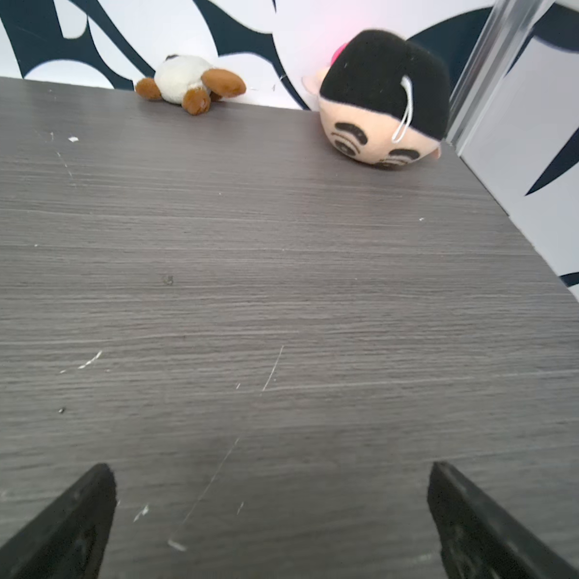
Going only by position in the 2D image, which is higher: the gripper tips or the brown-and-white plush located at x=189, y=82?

the brown-and-white plush located at x=189, y=82

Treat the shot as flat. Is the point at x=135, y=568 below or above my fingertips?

below

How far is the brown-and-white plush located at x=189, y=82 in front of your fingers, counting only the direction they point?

320 millimeters

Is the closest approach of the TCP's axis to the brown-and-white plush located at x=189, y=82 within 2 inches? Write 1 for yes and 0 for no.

0

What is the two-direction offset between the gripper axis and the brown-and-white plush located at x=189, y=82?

left 80 millimeters; up 118 millimeters

